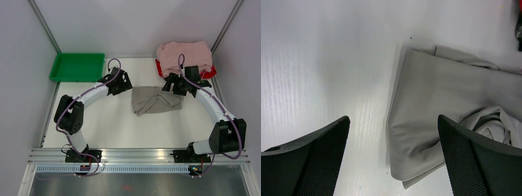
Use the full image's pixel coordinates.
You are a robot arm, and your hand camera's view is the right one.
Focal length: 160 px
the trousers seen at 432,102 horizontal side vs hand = right
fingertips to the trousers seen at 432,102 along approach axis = 3.2 in
